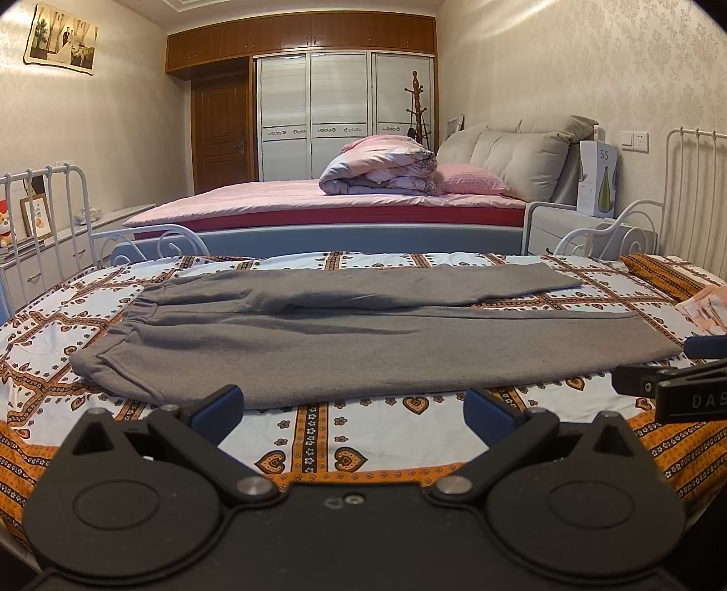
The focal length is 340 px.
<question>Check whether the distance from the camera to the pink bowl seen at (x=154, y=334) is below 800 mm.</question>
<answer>Pink bowl not found</answer>
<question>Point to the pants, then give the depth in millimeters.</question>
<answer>(x=318, y=341), 417 mm</answer>
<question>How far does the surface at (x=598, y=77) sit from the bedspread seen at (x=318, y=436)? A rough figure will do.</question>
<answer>About 1824 mm</answer>
